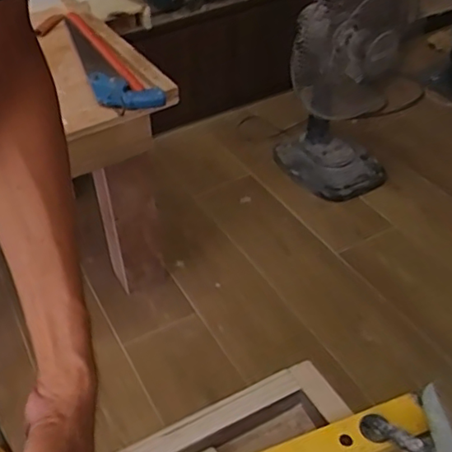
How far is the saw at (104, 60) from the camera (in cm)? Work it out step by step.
Endpoints: (61, 16), (164, 106)
Actual size ≈ 28.1 cm
Size in pixels = √((164 - 61)² + (106 - 16)²) = 137 px
Focal length ≈ 570 px
Depth = focal length × actual size / size in pixels = 570 × 28.1 / 137 = 116.9 cm
